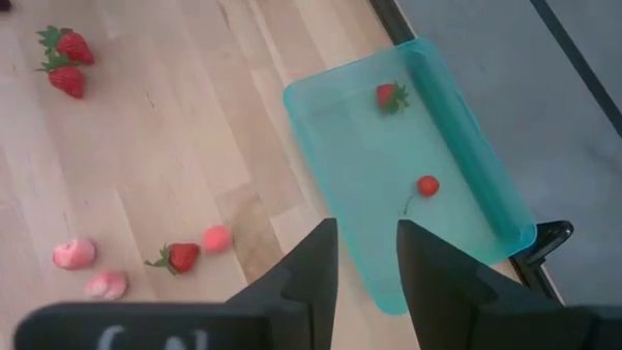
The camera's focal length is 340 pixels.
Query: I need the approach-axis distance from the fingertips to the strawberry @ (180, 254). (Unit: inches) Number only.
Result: 7.8
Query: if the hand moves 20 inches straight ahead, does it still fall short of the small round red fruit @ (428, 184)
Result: nope
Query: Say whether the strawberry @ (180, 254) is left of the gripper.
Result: yep
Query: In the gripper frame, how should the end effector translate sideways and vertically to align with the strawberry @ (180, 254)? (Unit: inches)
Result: left by 6.4 / down by 5.1
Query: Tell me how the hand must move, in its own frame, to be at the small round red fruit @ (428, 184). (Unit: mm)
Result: right by 105 / down by 84 / forward by 276
